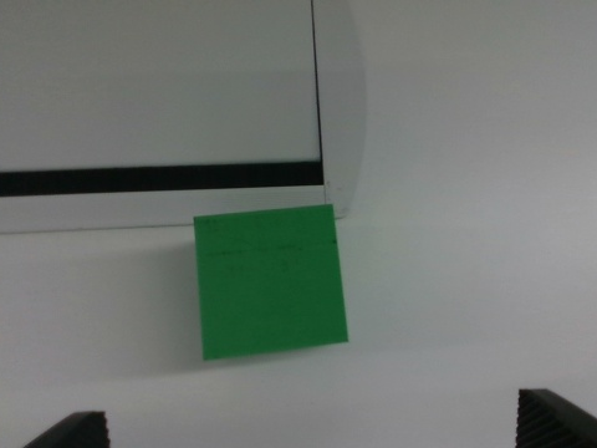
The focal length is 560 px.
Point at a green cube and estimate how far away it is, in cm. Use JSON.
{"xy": [269, 283], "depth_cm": 20.6}
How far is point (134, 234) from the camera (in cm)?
24.7
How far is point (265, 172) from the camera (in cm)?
25.3
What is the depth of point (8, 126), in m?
0.246
